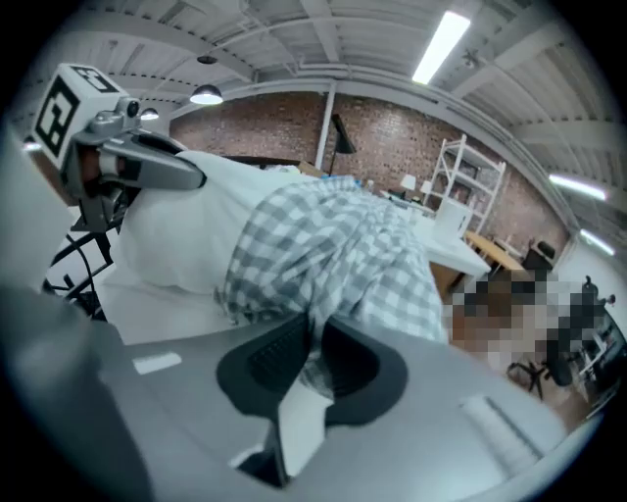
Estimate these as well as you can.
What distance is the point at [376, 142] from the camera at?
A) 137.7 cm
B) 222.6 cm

B

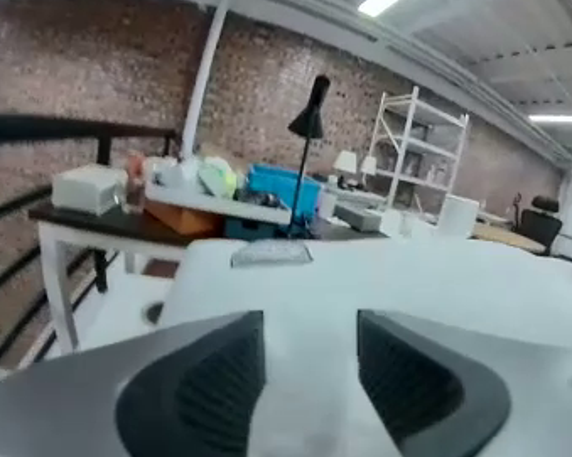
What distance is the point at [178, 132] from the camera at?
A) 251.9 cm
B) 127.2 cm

A

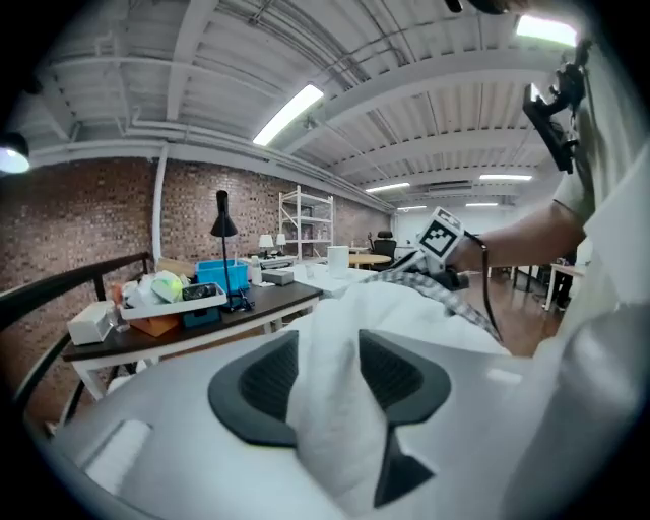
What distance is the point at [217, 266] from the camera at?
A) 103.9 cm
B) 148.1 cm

A

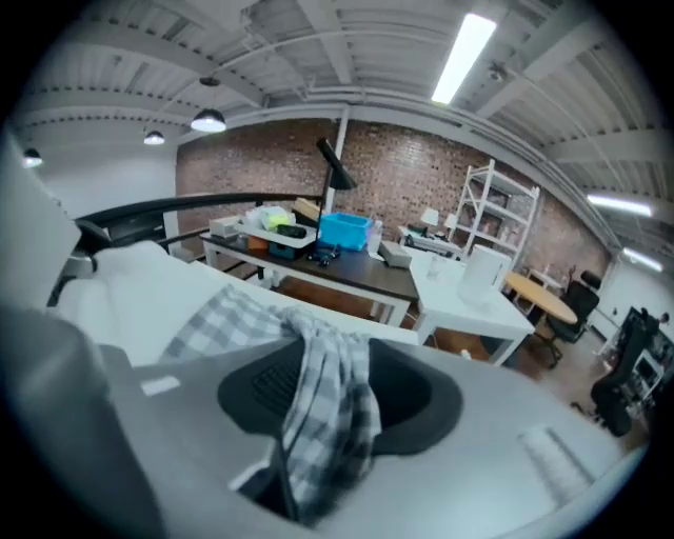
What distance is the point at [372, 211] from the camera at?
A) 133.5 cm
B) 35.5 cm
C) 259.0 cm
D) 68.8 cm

C

